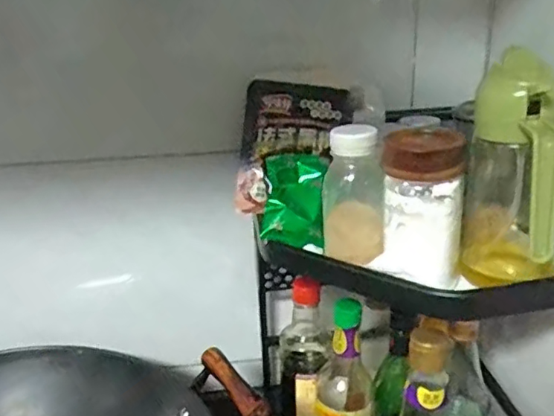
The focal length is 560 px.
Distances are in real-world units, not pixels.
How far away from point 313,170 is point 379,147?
123 mm

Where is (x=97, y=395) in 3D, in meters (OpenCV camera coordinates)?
(-0.219, 0.229, 0.674)

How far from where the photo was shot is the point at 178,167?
2.401 feet

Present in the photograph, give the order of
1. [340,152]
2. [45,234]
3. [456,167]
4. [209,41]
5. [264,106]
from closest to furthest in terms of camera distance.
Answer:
[456,167], [340,152], [264,106], [209,41], [45,234]

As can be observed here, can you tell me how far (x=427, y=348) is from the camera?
53.8cm

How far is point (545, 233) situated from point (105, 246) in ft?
2.193

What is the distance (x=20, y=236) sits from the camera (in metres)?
0.835

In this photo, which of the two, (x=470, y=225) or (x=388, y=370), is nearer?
(x=470, y=225)

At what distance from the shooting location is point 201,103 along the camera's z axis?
0.733 metres

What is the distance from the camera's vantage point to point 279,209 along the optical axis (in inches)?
21.91

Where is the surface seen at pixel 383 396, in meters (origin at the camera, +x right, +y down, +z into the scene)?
(0.121, 0.214, 0.639)

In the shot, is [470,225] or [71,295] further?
[71,295]

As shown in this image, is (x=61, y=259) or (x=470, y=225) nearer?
(x=470, y=225)

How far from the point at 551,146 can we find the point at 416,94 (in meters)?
0.296

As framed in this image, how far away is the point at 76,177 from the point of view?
2.295 ft

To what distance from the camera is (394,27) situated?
0.648m

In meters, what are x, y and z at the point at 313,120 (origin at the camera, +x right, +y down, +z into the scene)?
(0.039, -0.096, 0.612)

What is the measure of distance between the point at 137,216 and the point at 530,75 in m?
0.589

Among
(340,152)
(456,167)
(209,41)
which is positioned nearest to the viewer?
(456,167)

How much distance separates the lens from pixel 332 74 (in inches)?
25.29

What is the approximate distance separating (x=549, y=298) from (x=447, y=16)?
0.348 m

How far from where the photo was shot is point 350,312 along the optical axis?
620mm

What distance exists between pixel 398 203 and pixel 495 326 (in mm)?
275
